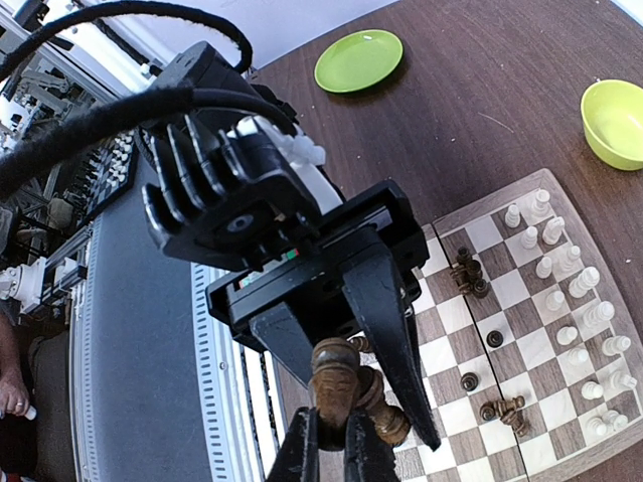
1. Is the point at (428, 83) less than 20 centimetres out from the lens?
Nope.
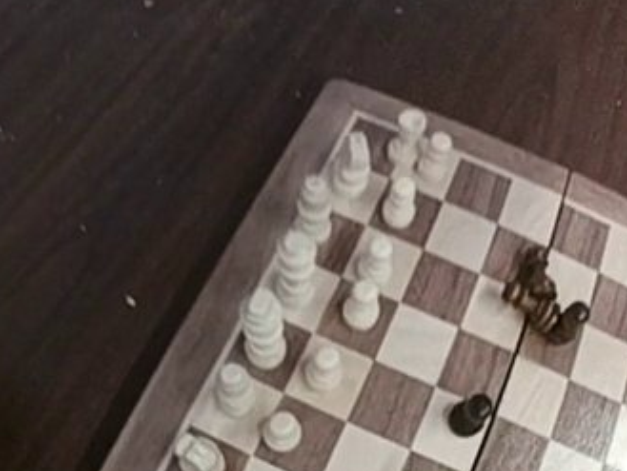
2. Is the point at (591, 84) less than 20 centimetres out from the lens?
Nope.
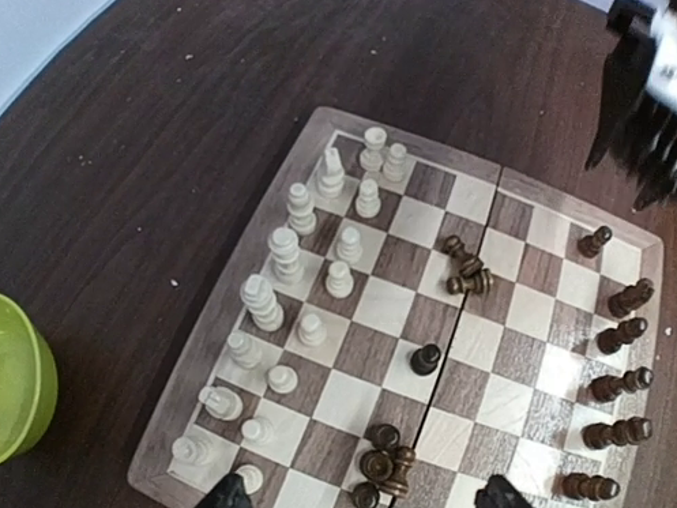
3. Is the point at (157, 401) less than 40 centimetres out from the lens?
Yep.
